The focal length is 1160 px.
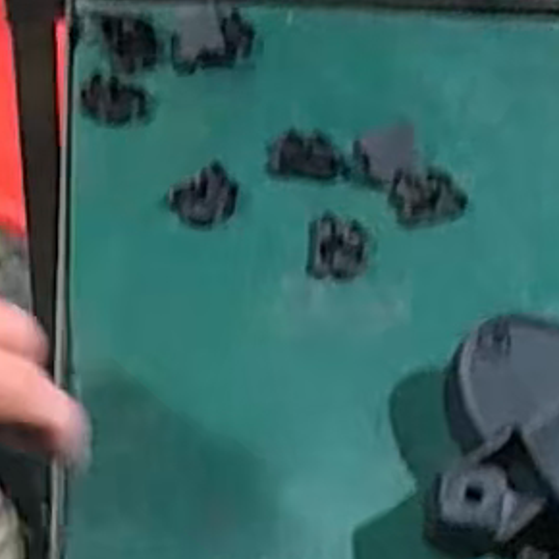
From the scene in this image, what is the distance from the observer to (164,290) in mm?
494

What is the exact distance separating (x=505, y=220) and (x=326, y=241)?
0.272 feet

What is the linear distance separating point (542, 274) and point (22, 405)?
261 millimetres

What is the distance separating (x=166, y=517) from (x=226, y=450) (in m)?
0.04

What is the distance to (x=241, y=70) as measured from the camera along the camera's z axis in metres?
0.56

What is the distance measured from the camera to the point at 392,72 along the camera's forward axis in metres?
0.57

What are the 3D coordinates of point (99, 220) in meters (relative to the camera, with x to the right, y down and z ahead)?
(-0.079, -0.026, 0.509)

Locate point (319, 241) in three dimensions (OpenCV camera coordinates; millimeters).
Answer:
(17, -16, 516)

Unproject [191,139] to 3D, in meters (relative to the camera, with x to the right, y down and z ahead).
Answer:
(-0.040, -0.063, 0.534)

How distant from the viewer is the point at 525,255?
52.5cm

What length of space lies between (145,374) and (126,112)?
13.8 centimetres

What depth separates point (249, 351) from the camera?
1.586ft

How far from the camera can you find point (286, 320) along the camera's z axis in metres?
0.49

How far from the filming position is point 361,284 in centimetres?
51.1

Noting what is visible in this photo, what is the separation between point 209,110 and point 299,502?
195 mm

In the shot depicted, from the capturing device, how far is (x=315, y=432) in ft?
1.53

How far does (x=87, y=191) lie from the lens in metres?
0.52

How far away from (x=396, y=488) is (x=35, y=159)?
0.735ft
